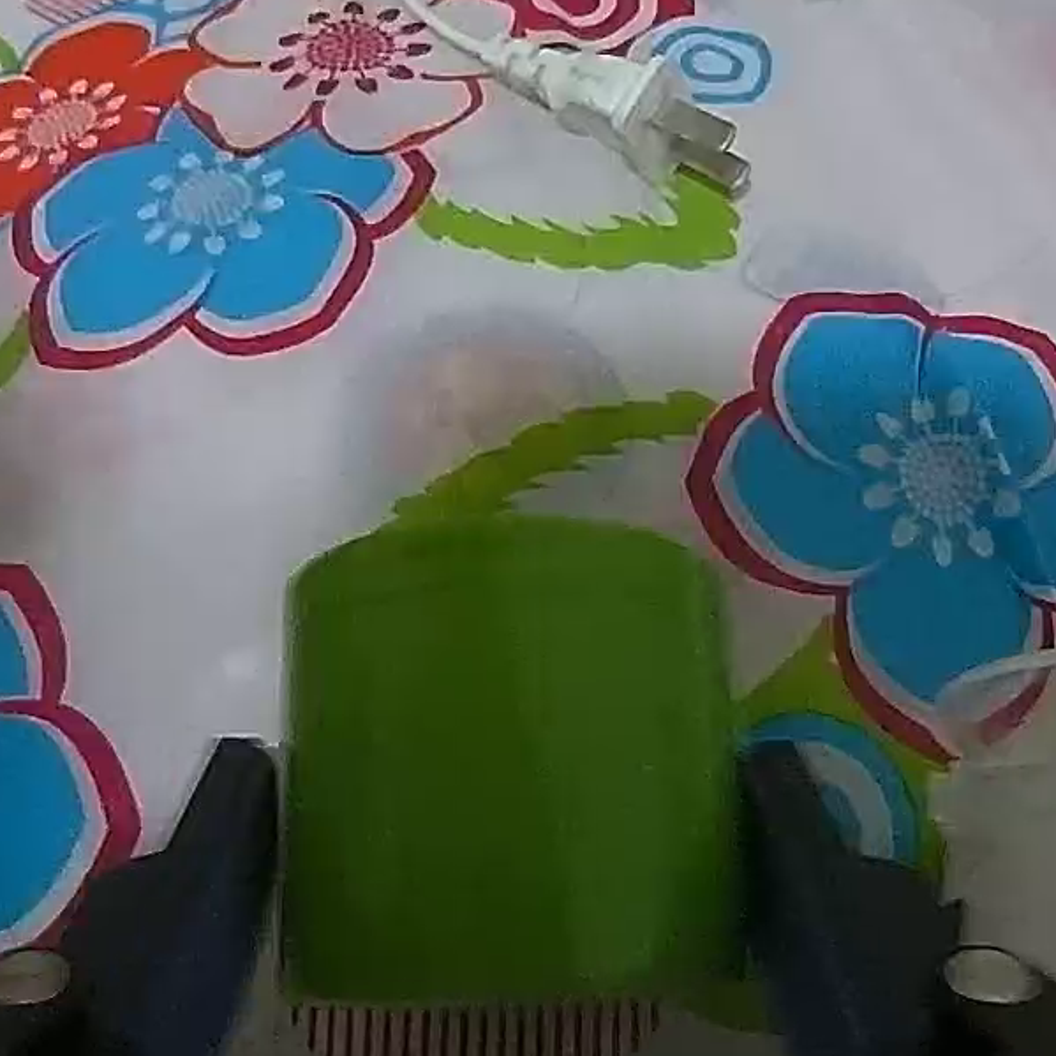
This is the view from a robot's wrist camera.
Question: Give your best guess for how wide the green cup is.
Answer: Approx. 4.5 centimetres

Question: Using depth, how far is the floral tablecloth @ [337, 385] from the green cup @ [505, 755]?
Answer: Approx. 9.0 centimetres

